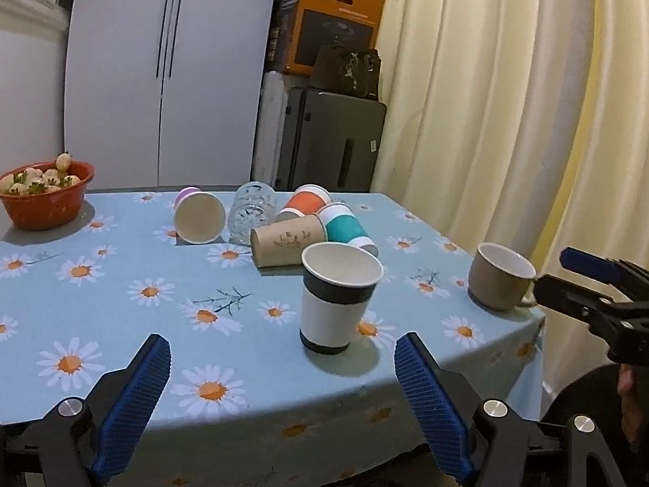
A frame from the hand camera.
Looking at this photo, which side of the white ceramic cup at column 501, row 274 holds the kraft cup at column 201, row 216, right or left?

Left.

To slide the kraft cup at column 201, row 216 away from the centre of the photo, which side of it should you push on, right or left?

Right.

Along the image's horizontal, which way should someone push the black-and-white paper cup at column 343, row 269 to move it toward the white ceramic cup at column 501, row 274, right or left?

Right.

